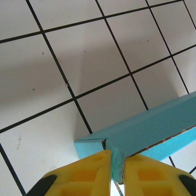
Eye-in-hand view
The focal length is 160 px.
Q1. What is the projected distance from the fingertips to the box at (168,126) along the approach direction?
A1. Roughly 1.5 cm

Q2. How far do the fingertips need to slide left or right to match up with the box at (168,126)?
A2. 3.3 cm right

